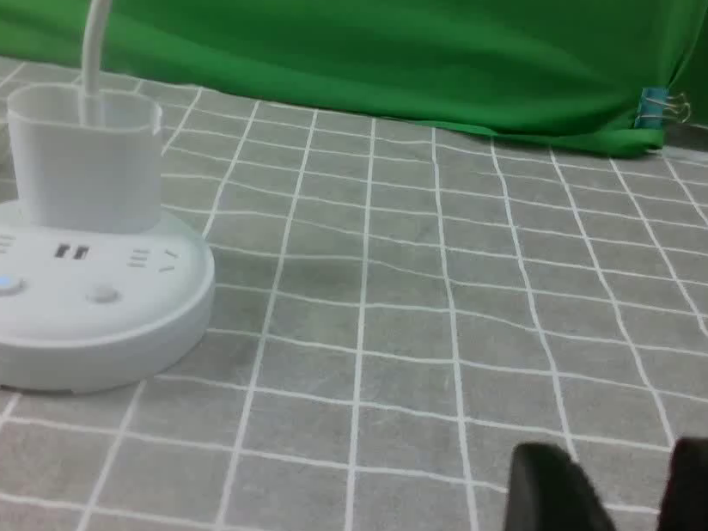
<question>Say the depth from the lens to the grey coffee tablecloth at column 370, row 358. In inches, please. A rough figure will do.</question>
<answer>15 in</answer>
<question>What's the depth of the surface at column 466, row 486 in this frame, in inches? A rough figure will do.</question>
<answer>13 in</answer>
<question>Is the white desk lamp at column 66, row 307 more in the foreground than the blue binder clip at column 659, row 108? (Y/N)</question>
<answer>Y</answer>
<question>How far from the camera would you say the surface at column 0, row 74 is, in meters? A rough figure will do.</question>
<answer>0.63 m</answer>
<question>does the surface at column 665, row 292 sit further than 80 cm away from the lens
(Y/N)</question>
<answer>N</answer>
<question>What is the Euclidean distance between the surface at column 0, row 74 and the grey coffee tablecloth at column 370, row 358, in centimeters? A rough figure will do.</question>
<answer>43 cm</answer>
